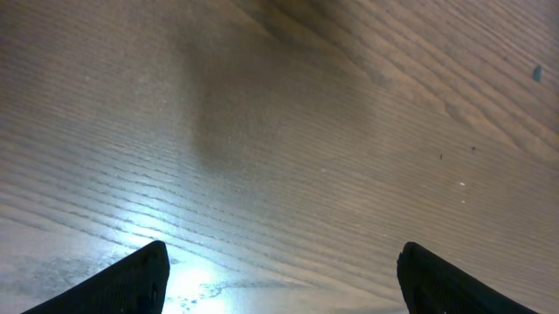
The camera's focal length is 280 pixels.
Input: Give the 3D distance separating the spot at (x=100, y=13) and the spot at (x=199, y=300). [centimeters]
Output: 21.5 centimeters
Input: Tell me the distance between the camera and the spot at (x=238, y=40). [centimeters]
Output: 20.7 centimeters
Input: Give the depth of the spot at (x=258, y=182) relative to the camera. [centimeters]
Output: 22.1 centimeters
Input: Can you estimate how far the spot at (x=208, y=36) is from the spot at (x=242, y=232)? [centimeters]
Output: 14.8 centimeters
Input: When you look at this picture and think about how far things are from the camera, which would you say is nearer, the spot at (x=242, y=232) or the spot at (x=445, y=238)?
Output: The spot at (x=242, y=232)
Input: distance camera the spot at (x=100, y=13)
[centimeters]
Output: 18.3 centimeters
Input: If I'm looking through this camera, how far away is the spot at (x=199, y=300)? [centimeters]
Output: 21.9 centimeters
